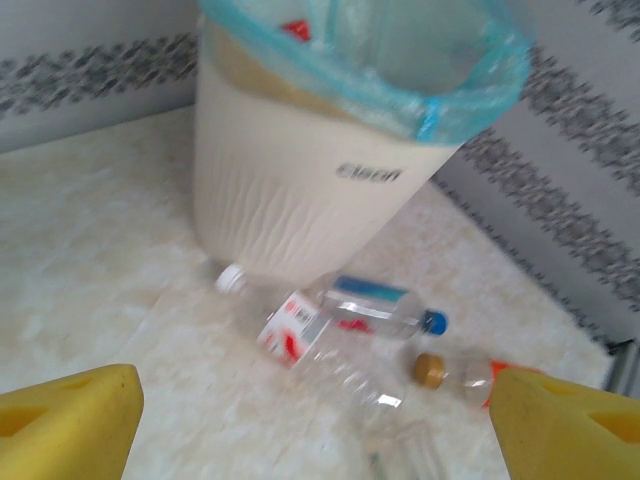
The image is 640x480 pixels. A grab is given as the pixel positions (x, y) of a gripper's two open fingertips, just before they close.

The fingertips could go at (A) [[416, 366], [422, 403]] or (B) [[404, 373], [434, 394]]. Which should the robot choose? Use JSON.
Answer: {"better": "B", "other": "finger_hits_object"}

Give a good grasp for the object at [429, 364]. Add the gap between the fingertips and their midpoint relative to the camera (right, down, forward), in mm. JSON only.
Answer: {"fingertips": [[399, 365], [442, 385]], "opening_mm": 57, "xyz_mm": [127, 156, 463]}

